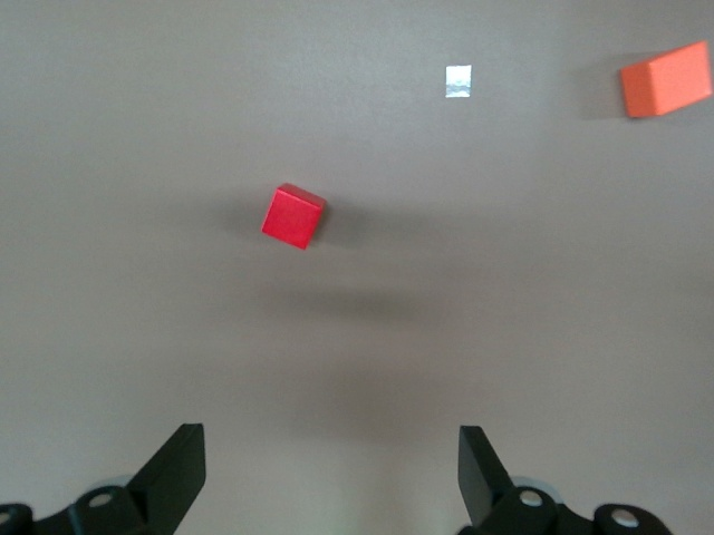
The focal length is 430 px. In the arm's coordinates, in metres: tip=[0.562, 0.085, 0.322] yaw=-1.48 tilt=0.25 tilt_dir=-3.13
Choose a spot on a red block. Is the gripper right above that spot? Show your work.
Red block: at (293, 214)
Where the gripper would land: (355, 229)
Offset right in the picture ≈ -0.058 m
Offset up in the picture ≈ 0.027 m
Picture right, in the arm's axes = (cos(yaw), sin(yaw)) = (cos(-1.48), sin(-1.48)) = (0.091, -0.996)
Picture up, in the arm's axes = (-sin(yaw), cos(yaw)) = (0.996, 0.091)
Move = offset right × picture right + offset up × picture up = -0.058 × (0.091, -0.996) + 0.027 × (0.996, 0.091) = (0.022, 0.060) m
New position = tip + move = (0.562, 0.085) + (0.022, 0.060) = (0.584, 0.145) m
Length of the move = √(0.022² + 0.060²) = 0.064 m
Lined up (within 0.02 m)? 0.064 ≥ 0.02, so no
